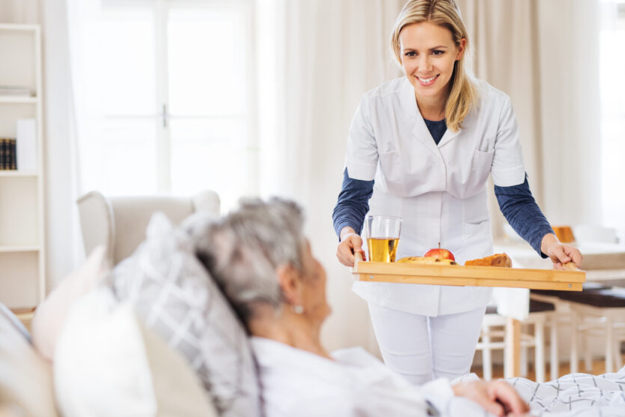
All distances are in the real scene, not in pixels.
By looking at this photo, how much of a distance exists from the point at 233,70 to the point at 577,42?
7.02 ft

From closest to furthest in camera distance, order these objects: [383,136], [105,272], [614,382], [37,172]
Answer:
[105,272], [614,382], [383,136], [37,172]

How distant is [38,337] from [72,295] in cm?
9

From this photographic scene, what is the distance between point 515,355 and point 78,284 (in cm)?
249

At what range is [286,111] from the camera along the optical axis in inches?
155

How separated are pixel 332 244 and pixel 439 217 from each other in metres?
2.02

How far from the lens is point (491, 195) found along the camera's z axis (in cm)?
403

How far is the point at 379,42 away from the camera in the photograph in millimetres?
3955

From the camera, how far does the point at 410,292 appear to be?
192cm

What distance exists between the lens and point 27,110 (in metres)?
3.77

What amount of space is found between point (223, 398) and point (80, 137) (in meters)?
3.06

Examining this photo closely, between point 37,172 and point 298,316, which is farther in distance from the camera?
point 37,172

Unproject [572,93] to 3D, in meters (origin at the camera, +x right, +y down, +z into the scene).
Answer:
(1.62, -0.72, 4.16)

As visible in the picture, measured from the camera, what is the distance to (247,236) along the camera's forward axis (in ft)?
3.64

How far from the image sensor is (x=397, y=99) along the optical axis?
6.59 ft

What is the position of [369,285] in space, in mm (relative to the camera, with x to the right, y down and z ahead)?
(166, 224, 1956)

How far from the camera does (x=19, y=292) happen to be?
3845 millimetres

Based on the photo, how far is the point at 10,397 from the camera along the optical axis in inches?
33.7

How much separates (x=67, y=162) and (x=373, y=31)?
193cm

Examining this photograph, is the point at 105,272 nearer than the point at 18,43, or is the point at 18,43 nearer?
the point at 105,272

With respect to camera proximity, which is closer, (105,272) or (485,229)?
(105,272)

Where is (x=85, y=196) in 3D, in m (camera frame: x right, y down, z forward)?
(-1.00, -0.05, 2.95)

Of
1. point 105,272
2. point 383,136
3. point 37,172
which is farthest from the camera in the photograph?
point 37,172
